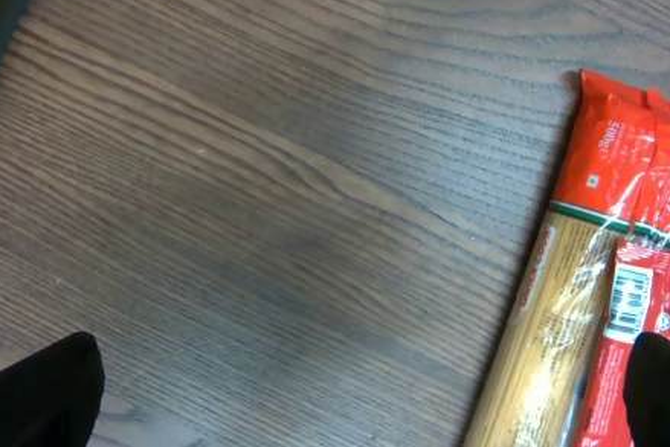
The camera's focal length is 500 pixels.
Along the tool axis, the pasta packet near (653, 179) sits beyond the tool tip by 125 mm.
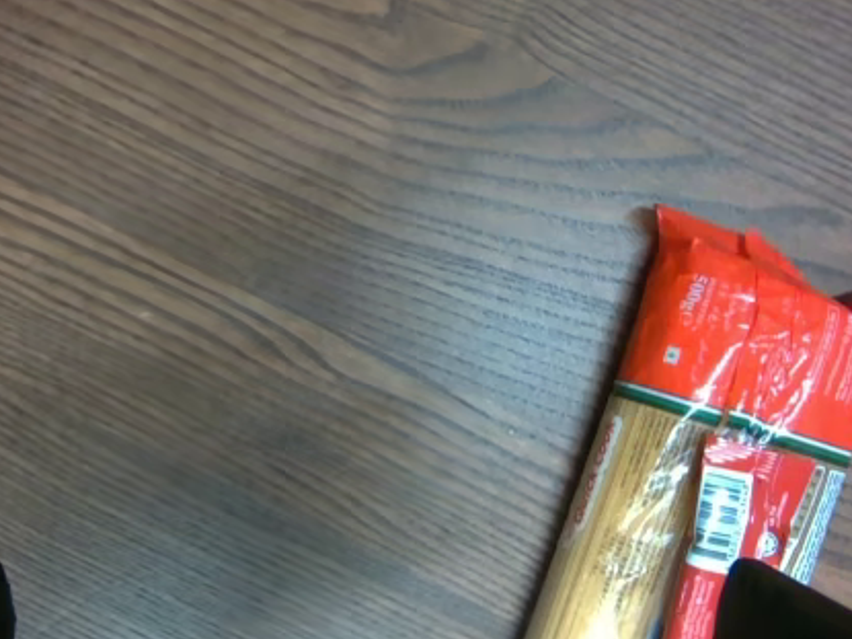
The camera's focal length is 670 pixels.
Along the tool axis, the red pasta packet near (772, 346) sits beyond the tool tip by 125 mm.
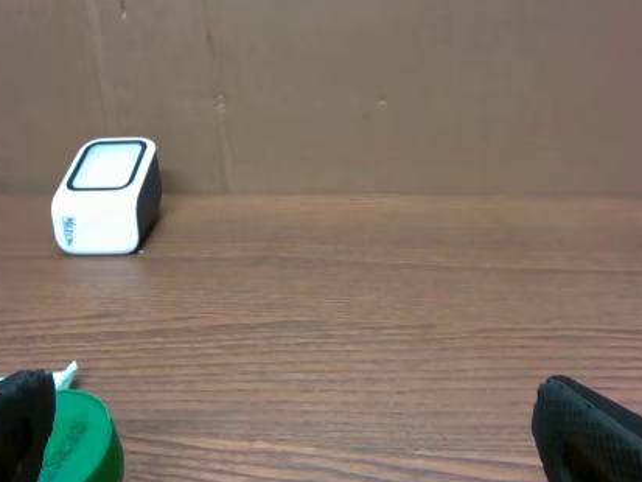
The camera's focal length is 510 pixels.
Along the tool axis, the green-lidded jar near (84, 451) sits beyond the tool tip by 75 mm.
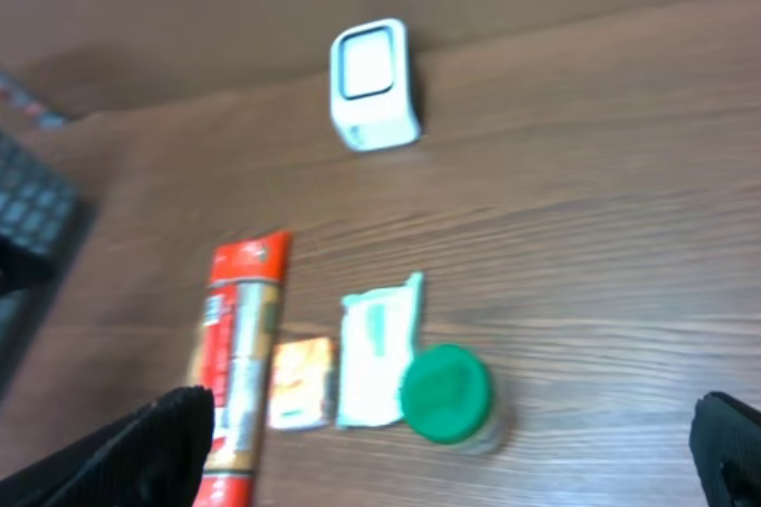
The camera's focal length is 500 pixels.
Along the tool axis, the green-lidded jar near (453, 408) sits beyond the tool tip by 184 mm.
